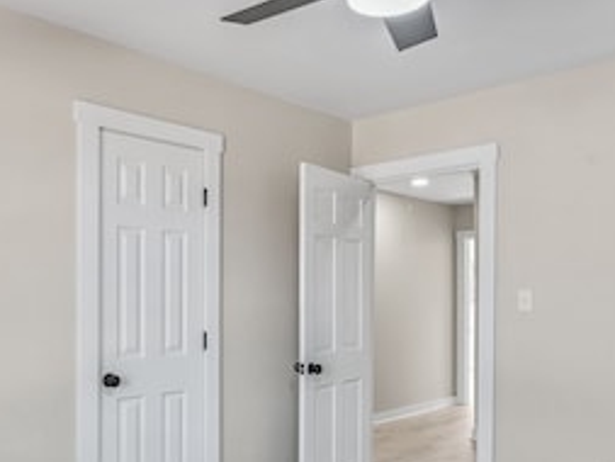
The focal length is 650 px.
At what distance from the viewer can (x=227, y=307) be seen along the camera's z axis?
11.4 ft

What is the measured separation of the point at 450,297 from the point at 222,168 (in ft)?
16.4

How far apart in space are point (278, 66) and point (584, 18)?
1.39 metres

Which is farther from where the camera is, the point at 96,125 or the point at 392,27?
the point at 96,125

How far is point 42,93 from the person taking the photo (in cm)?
274

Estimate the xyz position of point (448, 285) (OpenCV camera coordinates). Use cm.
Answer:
(163, 69, 786)

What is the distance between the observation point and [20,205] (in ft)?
8.58

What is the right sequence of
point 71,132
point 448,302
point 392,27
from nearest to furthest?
point 392,27
point 71,132
point 448,302

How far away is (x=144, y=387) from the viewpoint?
301 cm

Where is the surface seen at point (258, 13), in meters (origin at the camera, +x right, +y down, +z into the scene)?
(-0.17, -0.70, 2.20)

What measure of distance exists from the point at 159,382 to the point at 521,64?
243 cm

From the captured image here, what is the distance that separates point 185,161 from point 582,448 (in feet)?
8.23

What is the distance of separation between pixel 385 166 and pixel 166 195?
1.60m

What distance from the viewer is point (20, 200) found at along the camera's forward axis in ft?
8.59

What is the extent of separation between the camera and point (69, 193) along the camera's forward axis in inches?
110

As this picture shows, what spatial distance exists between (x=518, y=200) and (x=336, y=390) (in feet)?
4.87

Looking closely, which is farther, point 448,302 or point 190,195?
point 448,302

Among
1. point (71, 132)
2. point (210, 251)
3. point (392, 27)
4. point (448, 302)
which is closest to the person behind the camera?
point (392, 27)

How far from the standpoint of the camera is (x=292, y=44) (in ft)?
10.3

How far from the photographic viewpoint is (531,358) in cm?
358

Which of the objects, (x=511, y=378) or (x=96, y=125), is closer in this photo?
(x=96, y=125)

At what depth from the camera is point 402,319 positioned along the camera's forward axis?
7.06 m

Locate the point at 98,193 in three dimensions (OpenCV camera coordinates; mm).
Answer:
(-966, -162, 2894)
